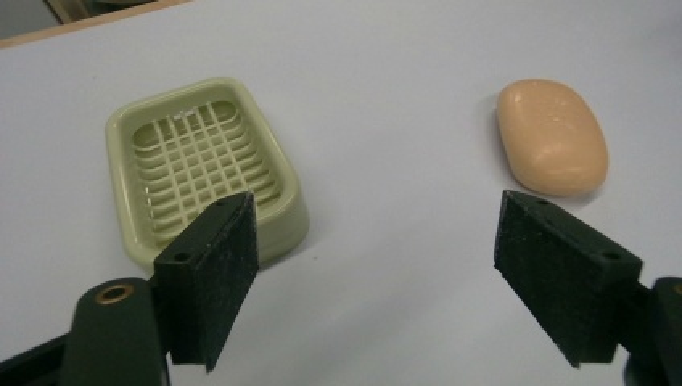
**Teleop here, how wide is the soap at pixel (552,135) so I can set the jaws?**
about 2.3 inches

**What's the depth of the soap at pixel (552,135) in this frame?**
about 7.8 inches

**How far would I have to move to get from the dish at pixel (203,171) to the soap at pixel (552,135) in a straight line?**
about 7.9 inches

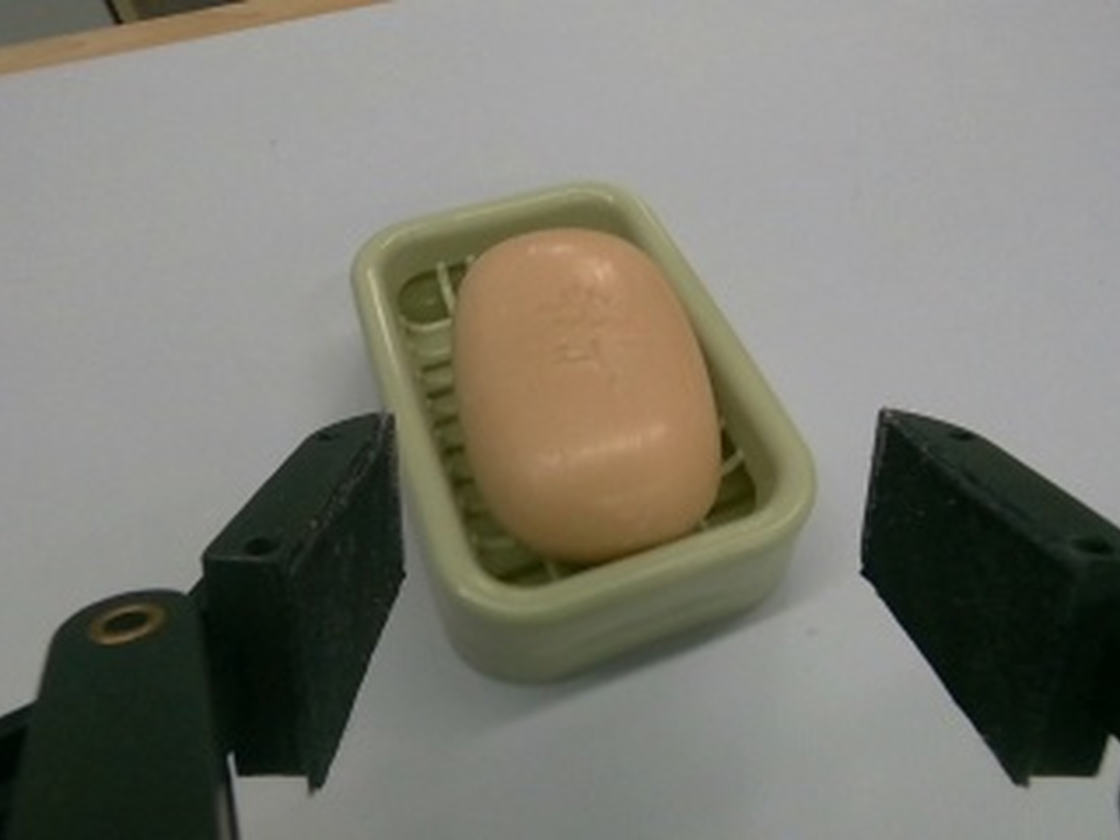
**Teleop here, how wide is the peach oval soap bar at pixel (586,390) so I can set the jaws?**
about 2.2 inches

**What's the depth of the pale green soap dish at pixel (600,607) in this frame?**
about 5.8 inches

**How far would I have to move to get from the peach oval soap bar at pixel (586,390) to the pale green soap dish at pixel (600,607) in a straight line?**
about 1.8 inches

